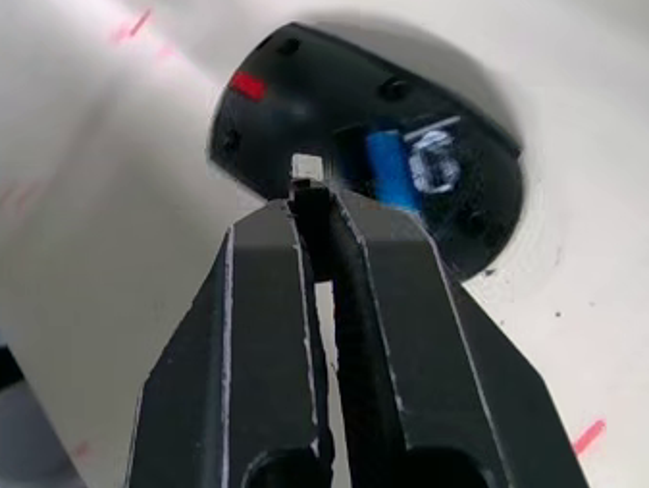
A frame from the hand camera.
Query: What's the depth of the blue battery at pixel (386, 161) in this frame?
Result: 21.5 cm
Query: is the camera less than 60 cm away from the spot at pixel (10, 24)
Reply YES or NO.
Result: YES
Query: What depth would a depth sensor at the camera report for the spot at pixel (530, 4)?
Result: 22.8 cm
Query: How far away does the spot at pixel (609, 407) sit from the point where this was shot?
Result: 20.1 cm
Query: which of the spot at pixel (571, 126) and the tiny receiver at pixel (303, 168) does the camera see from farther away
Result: The spot at pixel (571, 126)
